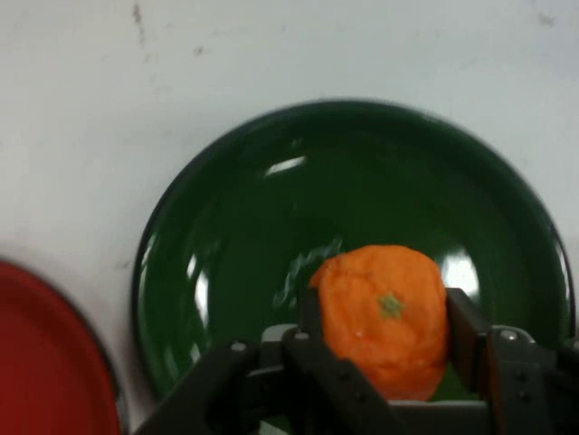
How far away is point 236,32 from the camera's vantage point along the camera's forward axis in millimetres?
389

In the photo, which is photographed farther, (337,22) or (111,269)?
(337,22)

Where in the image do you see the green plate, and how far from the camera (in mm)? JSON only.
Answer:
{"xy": [236, 263], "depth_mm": 316}

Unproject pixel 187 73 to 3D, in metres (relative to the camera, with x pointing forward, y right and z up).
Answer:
(0.378, -0.070, 0.098)

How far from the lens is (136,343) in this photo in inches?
11.00

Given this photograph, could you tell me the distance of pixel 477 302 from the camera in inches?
11.71

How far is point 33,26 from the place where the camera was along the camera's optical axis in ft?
1.333

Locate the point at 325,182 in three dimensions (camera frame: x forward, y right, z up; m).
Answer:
(0.329, 0.021, 0.021)

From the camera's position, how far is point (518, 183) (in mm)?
292

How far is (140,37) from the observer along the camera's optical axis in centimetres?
39.4

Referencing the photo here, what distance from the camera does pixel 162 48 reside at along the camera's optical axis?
388mm

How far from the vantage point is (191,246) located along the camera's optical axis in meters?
0.313

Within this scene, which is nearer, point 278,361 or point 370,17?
point 278,361

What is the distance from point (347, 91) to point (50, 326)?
22.8 centimetres

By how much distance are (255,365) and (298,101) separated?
254mm

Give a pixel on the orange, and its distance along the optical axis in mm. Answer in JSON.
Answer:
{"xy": [384, 319], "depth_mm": 166}

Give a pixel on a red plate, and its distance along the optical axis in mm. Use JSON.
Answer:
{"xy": [41, 363], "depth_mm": 303}

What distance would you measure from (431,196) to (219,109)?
0.149 metres

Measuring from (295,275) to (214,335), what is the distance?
0.182ft

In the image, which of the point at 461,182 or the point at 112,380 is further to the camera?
the point at 461,182
